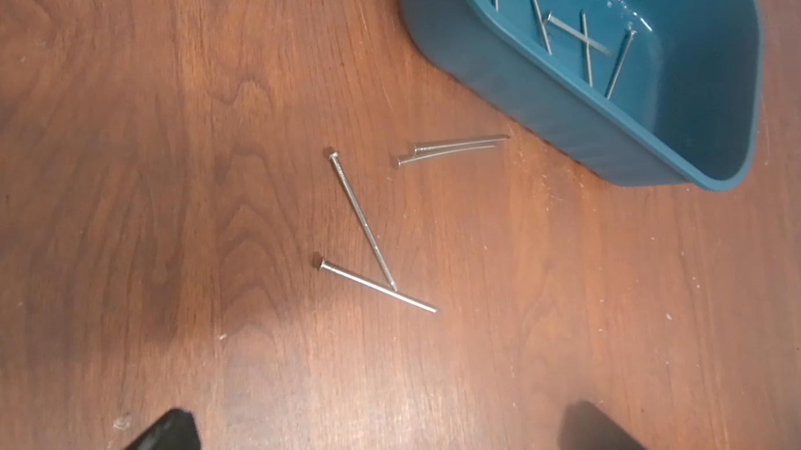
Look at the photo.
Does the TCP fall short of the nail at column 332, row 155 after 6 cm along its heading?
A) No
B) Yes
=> B) Yes
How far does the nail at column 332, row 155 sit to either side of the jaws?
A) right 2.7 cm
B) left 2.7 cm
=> B) left 2.7 cm
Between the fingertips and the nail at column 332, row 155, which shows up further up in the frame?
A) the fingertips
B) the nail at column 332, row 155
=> B) the nail at column 332, row 155
